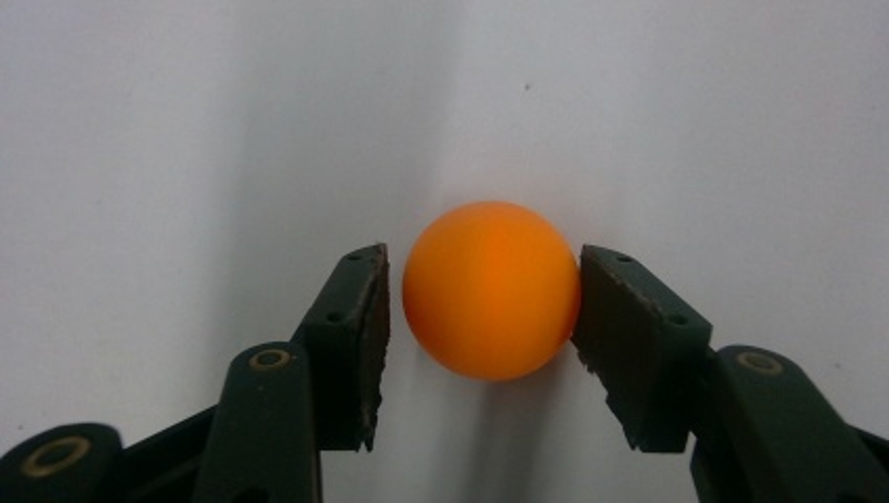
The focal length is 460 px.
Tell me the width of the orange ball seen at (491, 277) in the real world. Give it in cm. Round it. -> I'd say 4 centimeters.
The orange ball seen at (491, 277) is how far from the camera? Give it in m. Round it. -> The orange ball seen at (491, 277) sits about 0.08 meters away.
